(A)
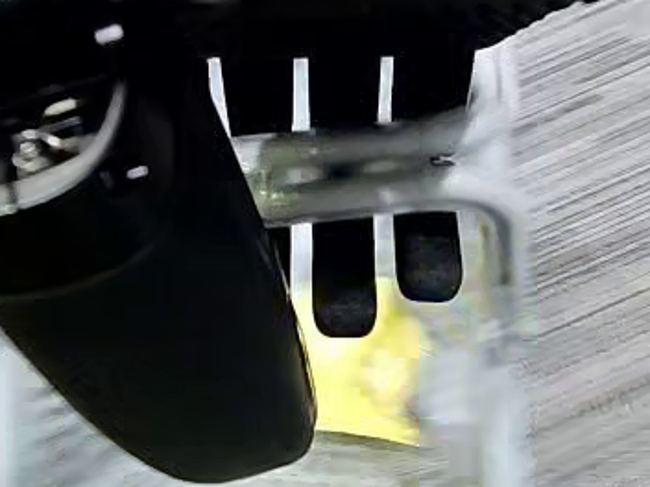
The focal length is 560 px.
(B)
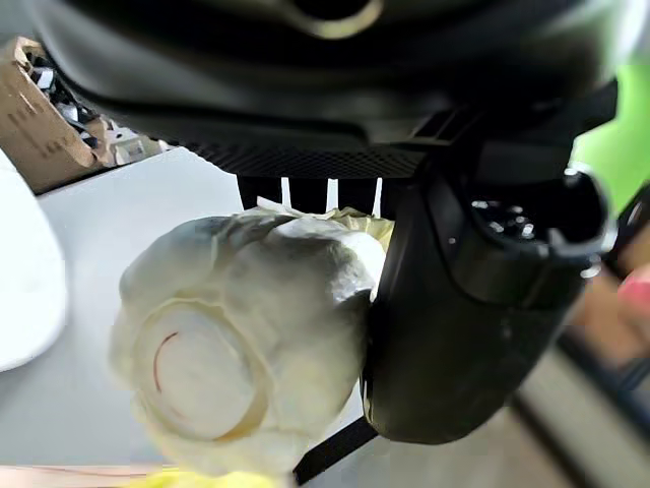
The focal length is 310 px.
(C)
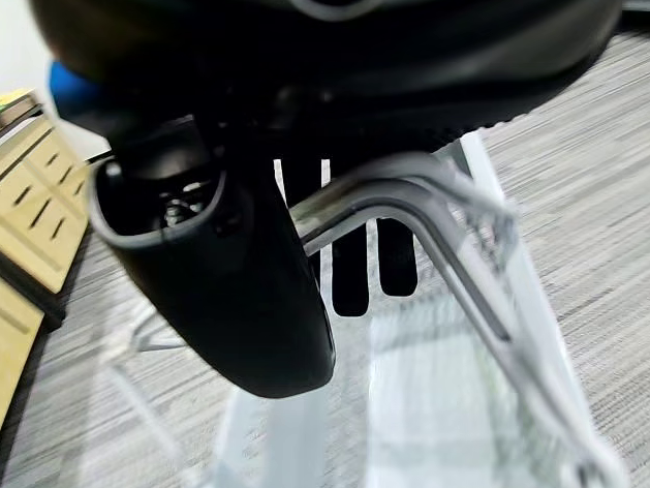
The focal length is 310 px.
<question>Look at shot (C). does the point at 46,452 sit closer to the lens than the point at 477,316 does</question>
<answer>no</answer>
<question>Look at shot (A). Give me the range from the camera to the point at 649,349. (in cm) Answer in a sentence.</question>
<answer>The point at 649,349 has a depth from the camera of 60.7 cm.</answer>
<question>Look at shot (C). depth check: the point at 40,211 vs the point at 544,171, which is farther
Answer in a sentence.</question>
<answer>Out of the point at 40,211 and the point at 544,171, the one further from the camera is the point at 40,211.</answer>
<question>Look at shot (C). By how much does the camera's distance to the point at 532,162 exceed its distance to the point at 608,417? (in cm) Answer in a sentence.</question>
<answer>The additional distance from the camera to the point at 532,162, beyond the point at 608,417, is 64.1 cm.</answer>
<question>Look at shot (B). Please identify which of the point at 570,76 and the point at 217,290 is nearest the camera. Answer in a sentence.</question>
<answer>Between the point at 570,76 and the point at 217,290, the one closer to the camera is the point at 570,76.</answer>
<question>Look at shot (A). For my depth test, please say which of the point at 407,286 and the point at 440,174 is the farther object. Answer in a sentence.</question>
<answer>Depth comparison of the point at 407,286 and the point at 440,174: the farther is the point at 407,286.</answer>
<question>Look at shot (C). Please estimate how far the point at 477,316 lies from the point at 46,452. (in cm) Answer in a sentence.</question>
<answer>The point at 477,316 and the point at 46,452 are 127.1 cm apart.</answer>
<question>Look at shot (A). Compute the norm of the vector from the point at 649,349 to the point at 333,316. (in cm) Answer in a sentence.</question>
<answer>From the point at 649,349 to the point at 333,316 it is 60.1 cm.</answer>
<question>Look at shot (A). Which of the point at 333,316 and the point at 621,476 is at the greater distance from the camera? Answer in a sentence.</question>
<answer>Of the point at 333,316 and the point at 621,476, the one sitting further away is the point at 621,476.</answer>
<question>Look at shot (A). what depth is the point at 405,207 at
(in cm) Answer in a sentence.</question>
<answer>Seen from the camera, the point at 405,207 lies at a depth of 9.8 cm.</answer>
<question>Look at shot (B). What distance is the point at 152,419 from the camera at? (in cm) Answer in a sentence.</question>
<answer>The camera is separated from the point at 152,419 by 8.0 cm.</answer>
